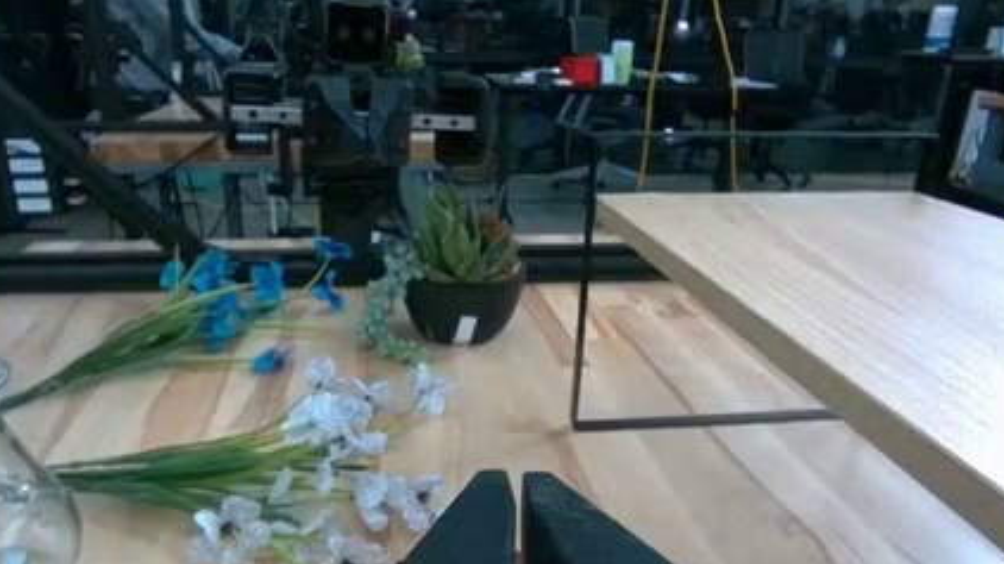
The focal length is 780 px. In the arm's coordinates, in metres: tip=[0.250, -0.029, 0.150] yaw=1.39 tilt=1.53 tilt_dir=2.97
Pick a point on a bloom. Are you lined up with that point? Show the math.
Bloom: at (234, 531)
Where the gripper would land if it went straight down: below the picture
Error right in the picture: about -0.116 m
Error up in the picture: about 0.199 m
Picture right, in the arm's axes = (cos(yaw), sin(yaw)) = (cos(1.39), sin(1.39)) = (0.180, 0.984)
Picture up, in the arm's axes = (-sin(yaw), cos(yaw)) = (-0.984, 0.180)
Move = error right * picture right + error up * picture up = -0.116 * (0.180, 0.984) + 0.199 * (-0.984, 0.180) = (-0.217, -0.078) m
Goal = tip + move = (0.250, -0.029) + (-0.217, -0.078) = (0.033, -0.107) m
Length of the move = sqrt((-0.217)^2 + (-0.078)^2) = 0.231 m
Lined up (within 0.02 m)? 0.231 >= 0.02, so no
